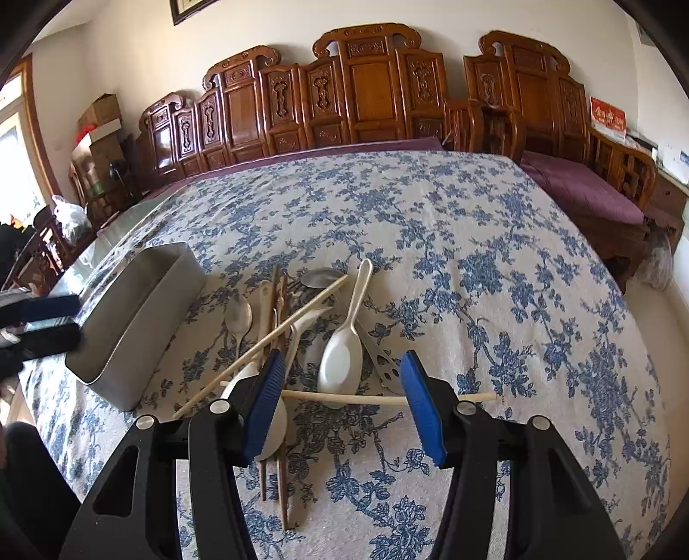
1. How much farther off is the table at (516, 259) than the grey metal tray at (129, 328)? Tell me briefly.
I'd say 6.5 centimeters.
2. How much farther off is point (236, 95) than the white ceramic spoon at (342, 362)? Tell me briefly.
I'd say 90.7 centimeters.
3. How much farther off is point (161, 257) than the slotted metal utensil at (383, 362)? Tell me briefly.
I'd say 11.8 centimeters.
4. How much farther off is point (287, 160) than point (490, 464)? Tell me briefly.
I'd say 102.1 centimeters.
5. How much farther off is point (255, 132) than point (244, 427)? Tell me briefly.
I'd say 111.9 centimeters.
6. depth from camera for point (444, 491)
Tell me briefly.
I'd say 11.8 centimeters.
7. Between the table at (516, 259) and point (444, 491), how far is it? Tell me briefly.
Looks like 24.6 centimeters.
